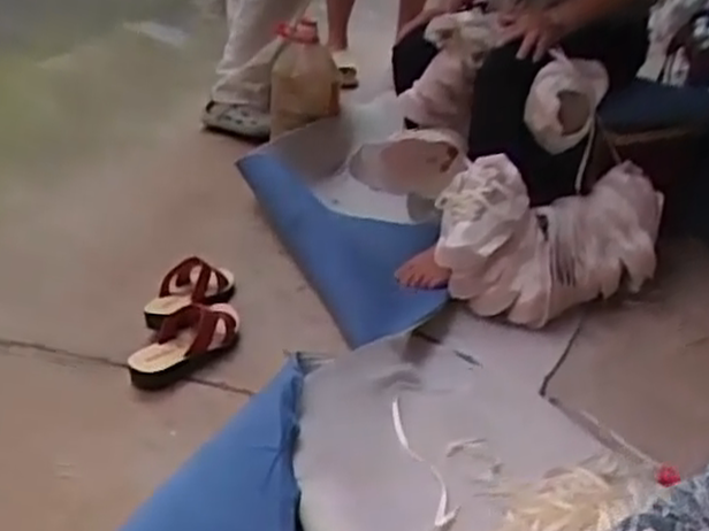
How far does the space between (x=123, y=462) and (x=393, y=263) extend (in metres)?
0.790

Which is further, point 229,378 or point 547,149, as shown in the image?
point 547,149

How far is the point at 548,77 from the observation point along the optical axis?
1.607m

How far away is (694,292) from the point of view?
1.675 m

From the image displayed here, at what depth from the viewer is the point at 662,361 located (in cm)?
152.6

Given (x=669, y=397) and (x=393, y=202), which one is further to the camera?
(x=393, y=202)

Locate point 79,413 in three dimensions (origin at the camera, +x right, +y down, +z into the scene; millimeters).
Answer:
(-396, 214, 1269)

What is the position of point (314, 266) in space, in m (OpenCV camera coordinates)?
(-0.080, 0.001, 1.785)

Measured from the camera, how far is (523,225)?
1560 millimetres

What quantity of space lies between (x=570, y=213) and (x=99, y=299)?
857mm

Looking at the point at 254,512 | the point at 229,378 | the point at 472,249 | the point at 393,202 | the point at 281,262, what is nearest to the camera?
the point at 254,512

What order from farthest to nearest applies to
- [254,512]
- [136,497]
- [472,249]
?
1. [472,249]
2. [136,497]
3. [254,512]

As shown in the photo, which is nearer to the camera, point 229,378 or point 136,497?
point 136,497

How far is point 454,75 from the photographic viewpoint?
175.1 centimetres

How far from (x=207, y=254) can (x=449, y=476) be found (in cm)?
74.5

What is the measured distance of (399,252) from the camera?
183.4 centimetres

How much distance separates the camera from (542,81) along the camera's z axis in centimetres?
160.8

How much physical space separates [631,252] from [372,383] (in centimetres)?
65.2

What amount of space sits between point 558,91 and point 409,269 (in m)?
0.421

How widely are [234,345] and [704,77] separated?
155.1 centimetres

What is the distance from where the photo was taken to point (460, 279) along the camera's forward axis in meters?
1.547

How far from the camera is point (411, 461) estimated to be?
1178 millimetres

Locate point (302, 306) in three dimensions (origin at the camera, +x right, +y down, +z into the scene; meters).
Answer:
(-0.094, 0.073, 1.588)
